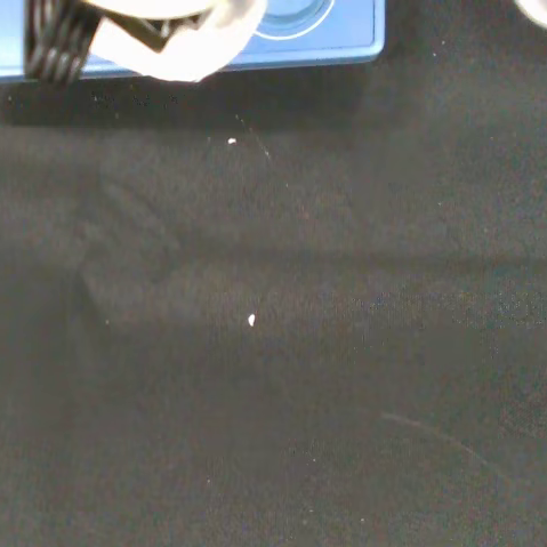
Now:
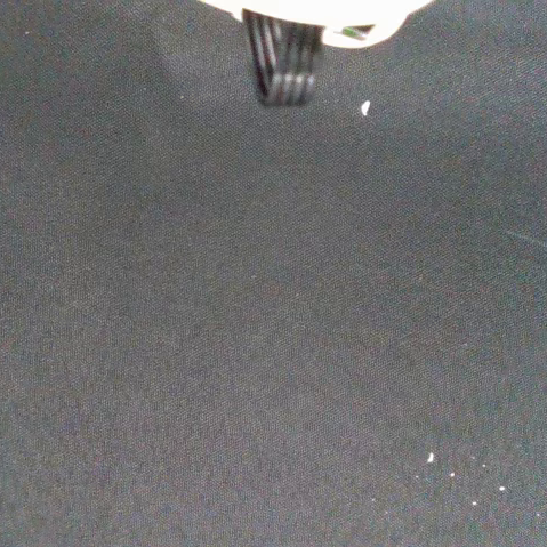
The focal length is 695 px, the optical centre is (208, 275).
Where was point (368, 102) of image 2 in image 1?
[253, 315]
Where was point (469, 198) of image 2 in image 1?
[347, 387]
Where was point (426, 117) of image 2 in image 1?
[302, 323]
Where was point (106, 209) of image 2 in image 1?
[47, 416]
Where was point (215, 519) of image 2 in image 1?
out of view
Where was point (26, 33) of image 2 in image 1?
out of view
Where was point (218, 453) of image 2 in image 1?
out of view
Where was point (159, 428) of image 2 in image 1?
out of view
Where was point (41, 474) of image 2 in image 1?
out of view
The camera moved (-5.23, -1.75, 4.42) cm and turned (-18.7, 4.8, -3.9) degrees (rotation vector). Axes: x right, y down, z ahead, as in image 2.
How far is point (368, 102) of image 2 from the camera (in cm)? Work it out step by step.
In image 1: (253, 315)
Lens distortion: small
Corrected for the turn = (253, 315) rotated by (18.7, -4.8, 3.9) degrees = (200, 85)
Disparity in x = 200 − 368 = -168 px
Pixels from centre = 200 − 208 = -8 px
Depth = (focal length × move right − pixels from centre × move ahead) / disparity = (695 × (-5.23) − (-8) × 4.42) / (-168) = (-3634.85 − (-35.36)) / (-168) = -3599.49 / (-168) = 21.4 cm
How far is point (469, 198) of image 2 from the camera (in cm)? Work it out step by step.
In image 1: (347, 387)
Lens distortion: small
Corrected for the turn = (347, 387) rotated by (18.7, -4.8, 3.9) degrees = (287, 165)
Disparity in x = 287 − 469 = -182 px
Pixels from centre = 287 − 208 = 79 px
Depth = (focal length × move right − pixels from centre × move ahead) / disparity = (695 × (-5.23) − 79 × 4.42) / (-182) = (-3634.85 − 349.18) / (-182) = -3984.03 / (-182) = 21.9 cm
